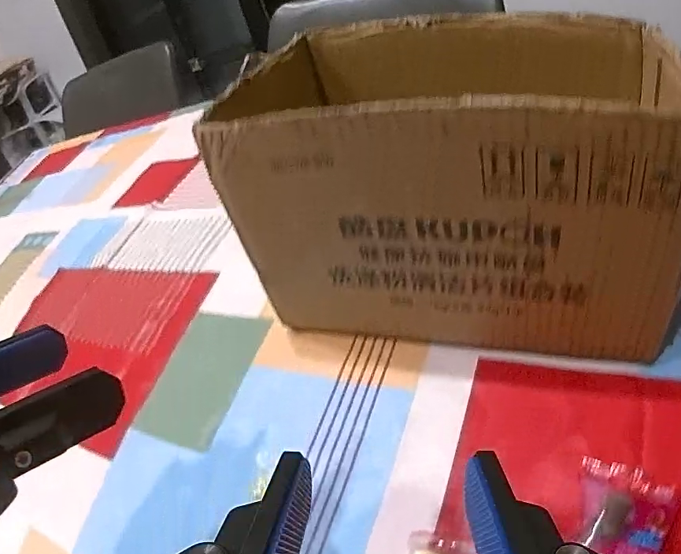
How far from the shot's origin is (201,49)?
65.27 inches

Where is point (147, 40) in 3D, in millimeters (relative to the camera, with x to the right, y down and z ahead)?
(-785, -960, 1682)

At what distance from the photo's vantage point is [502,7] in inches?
21.16

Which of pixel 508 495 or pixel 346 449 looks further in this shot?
pixel 346 449

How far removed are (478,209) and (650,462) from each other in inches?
6.02

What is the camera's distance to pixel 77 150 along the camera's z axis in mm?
821

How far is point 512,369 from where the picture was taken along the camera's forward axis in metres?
0.257

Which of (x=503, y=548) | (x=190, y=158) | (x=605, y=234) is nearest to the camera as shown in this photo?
(x=503, y=548)

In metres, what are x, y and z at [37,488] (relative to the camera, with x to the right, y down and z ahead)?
(-0.231, 0.147, 0.286)

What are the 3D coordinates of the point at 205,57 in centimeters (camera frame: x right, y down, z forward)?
(-52.8, -84.4, 168.3)

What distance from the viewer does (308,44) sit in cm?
31.6

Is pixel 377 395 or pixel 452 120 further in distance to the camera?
pixel 377 395

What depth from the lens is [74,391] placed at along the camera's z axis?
0.391ft

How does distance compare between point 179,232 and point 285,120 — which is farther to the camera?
point 179,232

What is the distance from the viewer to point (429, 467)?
23.0cm

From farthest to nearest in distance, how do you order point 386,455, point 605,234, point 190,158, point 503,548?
point 190,158 → point 386,455 → point 605,234 → point 503,548

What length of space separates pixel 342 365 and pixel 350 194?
118mm

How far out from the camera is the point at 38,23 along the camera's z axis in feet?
5.183

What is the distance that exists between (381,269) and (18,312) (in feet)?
1.476

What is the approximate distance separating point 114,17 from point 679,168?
6.890 ft

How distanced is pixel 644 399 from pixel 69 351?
0.440 m

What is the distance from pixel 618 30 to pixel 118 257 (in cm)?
47.3

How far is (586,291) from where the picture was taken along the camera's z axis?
0.207 metres
